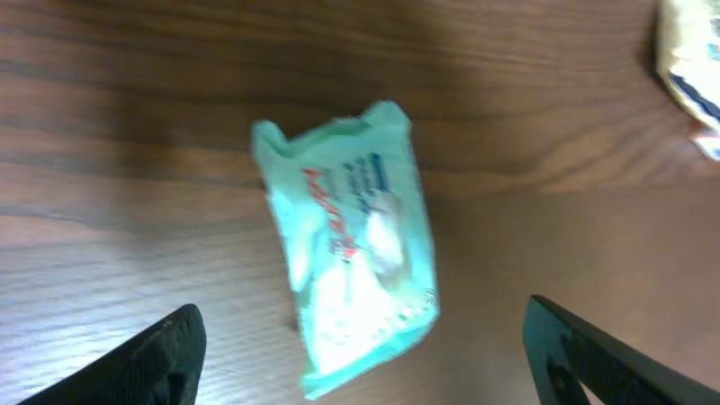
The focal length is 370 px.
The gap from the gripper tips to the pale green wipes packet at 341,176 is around 6.8 centimeters.
